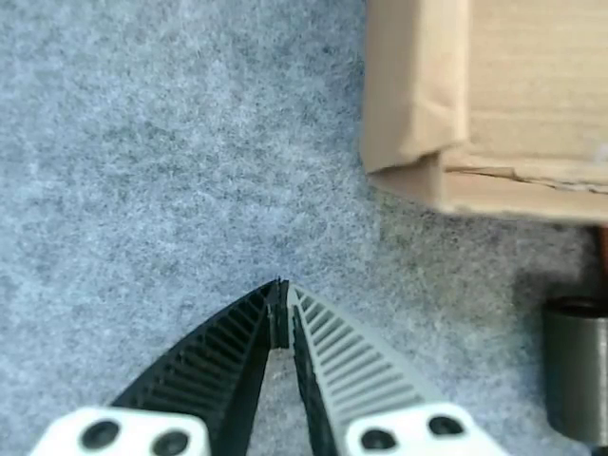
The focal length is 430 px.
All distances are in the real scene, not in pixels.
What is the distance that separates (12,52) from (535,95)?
0.455ft

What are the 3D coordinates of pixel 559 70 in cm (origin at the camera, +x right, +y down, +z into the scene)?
(6.5, -4.0, 10.9)

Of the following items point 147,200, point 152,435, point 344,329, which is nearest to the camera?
point 152,435

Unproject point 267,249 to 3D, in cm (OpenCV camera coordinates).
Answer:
(-1.0, 0.6, 11.9)

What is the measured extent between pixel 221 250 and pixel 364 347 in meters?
0.049

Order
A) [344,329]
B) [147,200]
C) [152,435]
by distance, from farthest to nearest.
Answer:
1. [147,200]
2. [344,329]
3. [152,435]

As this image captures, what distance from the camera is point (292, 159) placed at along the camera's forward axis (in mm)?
117

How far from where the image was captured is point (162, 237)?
11.9 cm

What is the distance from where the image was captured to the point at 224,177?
117 millimetres

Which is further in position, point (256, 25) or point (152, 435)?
point (256, 25)

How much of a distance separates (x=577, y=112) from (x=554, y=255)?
0.038 metres

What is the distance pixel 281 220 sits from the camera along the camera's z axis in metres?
0.118

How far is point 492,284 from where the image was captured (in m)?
0.118

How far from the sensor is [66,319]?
0.122 meters

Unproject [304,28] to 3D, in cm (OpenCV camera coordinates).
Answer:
(0.0, -5.2, 11.3)

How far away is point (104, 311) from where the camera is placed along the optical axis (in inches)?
4.76

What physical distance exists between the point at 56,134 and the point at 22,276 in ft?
0.135

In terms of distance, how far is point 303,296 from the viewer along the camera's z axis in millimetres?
111

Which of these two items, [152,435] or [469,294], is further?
[469,294]

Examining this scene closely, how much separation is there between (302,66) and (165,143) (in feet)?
0.139

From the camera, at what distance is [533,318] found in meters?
0.119

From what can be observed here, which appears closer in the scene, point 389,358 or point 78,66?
point 389,358

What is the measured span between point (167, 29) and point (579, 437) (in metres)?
0.149
